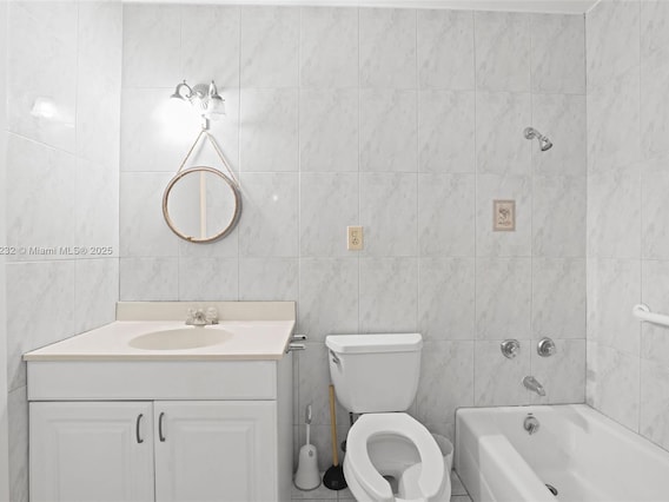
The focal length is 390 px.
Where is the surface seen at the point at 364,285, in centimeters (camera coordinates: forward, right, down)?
(194, 15, 17)

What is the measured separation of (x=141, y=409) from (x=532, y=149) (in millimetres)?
2058

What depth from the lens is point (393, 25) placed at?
6.41ft

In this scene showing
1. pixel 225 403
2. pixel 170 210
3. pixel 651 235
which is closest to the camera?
pixel 225 403

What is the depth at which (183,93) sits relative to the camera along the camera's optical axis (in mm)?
1843

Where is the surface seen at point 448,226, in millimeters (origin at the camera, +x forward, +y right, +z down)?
(1960, 567, -120)

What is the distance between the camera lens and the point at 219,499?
132 centimetres

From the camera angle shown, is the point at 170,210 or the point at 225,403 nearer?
the point at 225,403

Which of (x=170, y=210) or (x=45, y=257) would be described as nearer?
(x=45, y=257)

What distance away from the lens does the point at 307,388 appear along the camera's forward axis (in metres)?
1.93

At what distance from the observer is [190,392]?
1.34m

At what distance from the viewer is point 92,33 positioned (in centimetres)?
171

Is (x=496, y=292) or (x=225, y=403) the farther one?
(x=496, y=292)

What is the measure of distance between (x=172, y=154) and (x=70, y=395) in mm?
1131

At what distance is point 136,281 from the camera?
1.93 metres

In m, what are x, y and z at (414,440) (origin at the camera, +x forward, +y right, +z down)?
(1.58, 0.32, 0.76)

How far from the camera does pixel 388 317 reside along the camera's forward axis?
195cm

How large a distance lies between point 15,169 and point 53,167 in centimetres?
19

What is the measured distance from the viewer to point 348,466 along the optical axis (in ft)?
4.79

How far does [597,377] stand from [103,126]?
2625 millimetres

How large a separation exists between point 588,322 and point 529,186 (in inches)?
29.6

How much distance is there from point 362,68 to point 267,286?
1172 millimetres

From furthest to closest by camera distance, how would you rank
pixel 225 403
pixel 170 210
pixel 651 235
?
1. pixel 170 210
2. pixel 651 235
3. pixel 225 403
